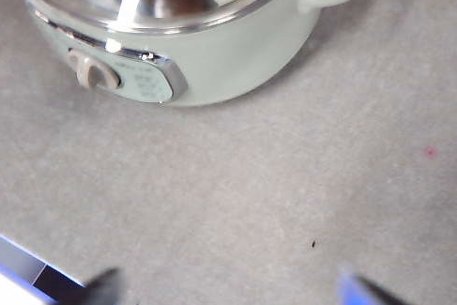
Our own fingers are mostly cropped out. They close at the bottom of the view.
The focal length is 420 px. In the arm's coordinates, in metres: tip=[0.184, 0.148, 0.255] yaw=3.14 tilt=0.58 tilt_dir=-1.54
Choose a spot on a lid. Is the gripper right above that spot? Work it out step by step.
Lid: at (170, 3)
Spot straight below the gripper: (243, 289)
Gap right in the image ≈ -0.061 m
Gap up in the image ≈ 0.226 m
Image right, in the arm's axes = (cos(yaw), sin(yaw)) = (cos(3.14), sin(3.14)) = (-1.000, 0.002)
Image up, in the arm's axes = (-sin(yaw), cos(yaw)) = (-0.002, -1.000)
Move = gap right * image right + gap up * image up = -0.061 * (-1.000, 0.002) + 0.226 * (-0.002, -1.000) = (0.061, -0.226) m
Target = tip + move = (0.184, 0.148) + (0.061, -0.226) = (0.245, -0.078) m
Distance to move = sqrt(0.061^2 + (-0.226)^2) = 0.234 m
Lined up (within 0.02 m)? 0.234 >= 0.02, so no
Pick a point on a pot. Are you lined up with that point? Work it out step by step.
Pot: at (197, 43)
Spot straight below the gripper: (243, 289)
Gap right in the image ≈ -0.030 m
Gap up in the image ≈ 0.153 m
Image right, in the arm's axes = (cos(yaw), sin(yaw)) = (cos(3.14), sin(3.14)) = (-1.000, 0.002)
Image up, in the arm's axes = (-sin(yaw), cos(yaw)) = (-0.002, -1.000)
Move = gap right * image right + gap up * image up = -0.030 * (-1.000, 0.002) + 0.153 * (-0.002, -1.000) = (0.030, -0.153) m
Target = tip + move = (0.184, 0.148) + (0.030, -0.153) = (0.214, -0.005) m
Distance to move = sqrt(0.030^2 + (-0.153)^2) = 0.156 m
Lined up (within 0.02 m)? 0.156 >= 0.02, so no
